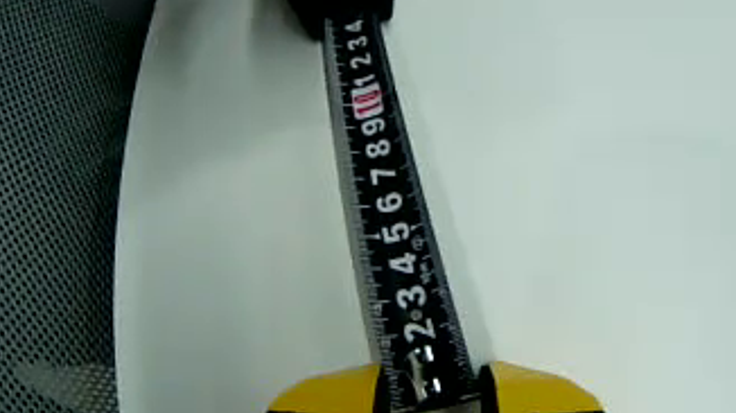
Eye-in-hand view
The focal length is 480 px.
> will need to grip the tape measure, how wide is it
Report lengths in meters.
Approximately 0.025 metres.
> Depth to the tape measure, please. Report lengths in meters.
0.121 metres or so.
